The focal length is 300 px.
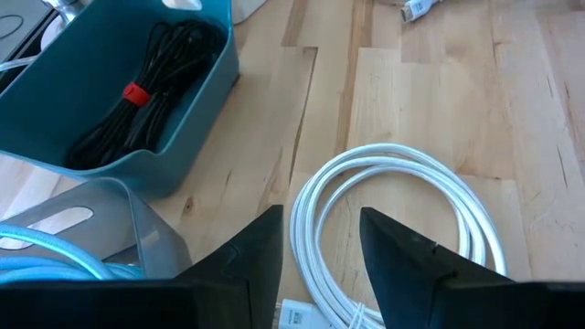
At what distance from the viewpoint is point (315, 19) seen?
1.133ft

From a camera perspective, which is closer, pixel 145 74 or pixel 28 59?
pixel 145 74

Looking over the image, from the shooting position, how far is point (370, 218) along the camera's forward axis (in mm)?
93

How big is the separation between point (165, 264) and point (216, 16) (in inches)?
9.25

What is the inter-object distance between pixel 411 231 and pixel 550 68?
297 millimetres

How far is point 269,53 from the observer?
329 millimetres

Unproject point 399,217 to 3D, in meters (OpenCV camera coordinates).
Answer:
(0.080, 0.038, 0.225)

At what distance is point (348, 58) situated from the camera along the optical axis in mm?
310

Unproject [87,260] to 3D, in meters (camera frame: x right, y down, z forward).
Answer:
(-0.106, 0.048, 0.150)

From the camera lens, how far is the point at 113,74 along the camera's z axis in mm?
310

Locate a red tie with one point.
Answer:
(138,91)

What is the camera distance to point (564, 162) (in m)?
0.23

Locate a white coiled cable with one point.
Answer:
(402, 219)

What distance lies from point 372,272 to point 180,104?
27.6 cm

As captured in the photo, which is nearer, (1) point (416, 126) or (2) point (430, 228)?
(2) point (430, 228)

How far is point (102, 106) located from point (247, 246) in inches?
12.24

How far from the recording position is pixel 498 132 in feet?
0.81

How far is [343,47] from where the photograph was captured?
31.8 centimetres

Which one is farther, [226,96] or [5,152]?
[226,96]
